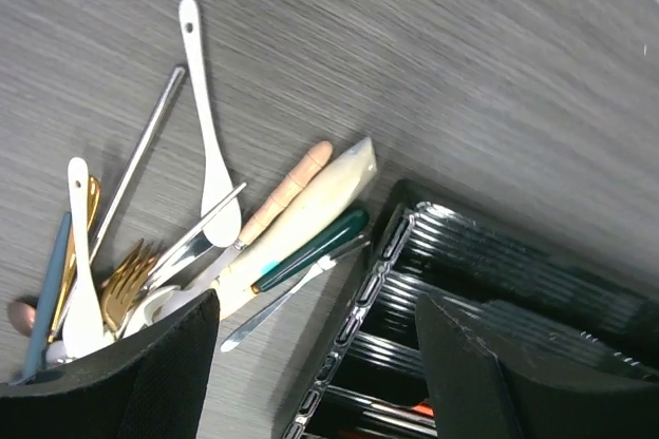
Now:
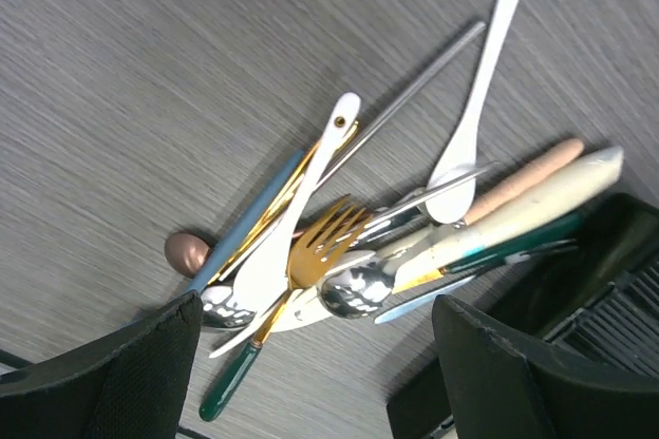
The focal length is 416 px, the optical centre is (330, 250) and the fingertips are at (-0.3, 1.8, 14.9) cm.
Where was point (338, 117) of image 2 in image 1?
[75, 181]
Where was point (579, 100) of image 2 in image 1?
[313, 106]
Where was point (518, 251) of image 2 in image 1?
[320, 257]
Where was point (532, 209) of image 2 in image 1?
[306, 216]
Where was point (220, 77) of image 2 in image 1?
out of view
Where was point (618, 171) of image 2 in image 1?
[372, 159]
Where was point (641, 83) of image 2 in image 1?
[366, 76]
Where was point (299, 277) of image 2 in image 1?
[113, 321]
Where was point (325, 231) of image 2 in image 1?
[126, 276]
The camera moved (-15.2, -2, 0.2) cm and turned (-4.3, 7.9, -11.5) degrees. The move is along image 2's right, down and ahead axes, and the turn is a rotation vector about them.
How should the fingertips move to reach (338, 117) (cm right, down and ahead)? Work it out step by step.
In image 1: (75, 181)
Lens distortion: small
With the camera's turn undone = (75, 181) rotated by (4.3, -7.9, 11.5) degrees = (7, 78)
Parallax in x = 7 - 338 = -331 px
Pixels from centre = 7 - 330 = -323 px
Depth = (focal length × move right - pixels from centre × move ahead) / parallax = (416 × (-15.2) - (-323) × 0.2) / (-331) = (-6323.2 - (-64.6)) / (-331) = -6258.6 / (-331) = 18.9 cm
Right of the camera = (x - centre x) × depth / focal length = (338 - 330) × 18.9 / 416 = 0.4 cm
Down from the camera = (y - centre y) × depth / focal length = (117 - 250) × 18.9 / 416 = -6.0 cm
Offset = (right, down, depth) - fingertips = (0.4, -6.0, 18.9) - (-0.3, 1.8, 14.9) = (0.7, -7.8, 4.0) cm
Between the fingers? no
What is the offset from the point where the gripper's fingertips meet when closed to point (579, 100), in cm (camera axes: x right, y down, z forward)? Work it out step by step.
In image 1: (313, 106)
Lens distortion: small
With the camera's turn undone = (313, 106) rotated by (4.3, -7.9, 11.5) degrees = (288, 62)
Parallax in x = 288 - 579 = -291 px
Pixels from centre = 288 - 330 = -42 px
Depth = (focal length × move right - pixels from centre × move ahead) / parallax = (416 × (-15.2) - (-42) × 0.2) / (-291) = (-6323.2 - (-8.4)) / (-291) = -6314.8 / (-291) = 21.7 cm
Right of the camera ≈ 13.2 cm
Down from the camera ≈ -7.9 cm
Offset = (right, down, depth) - fingertips = (13.2, -7.9, 21.7) - (-0.3, 1.8, 14.9) = (13.5, -9.7, 6.8) cm
Between the fingers? no
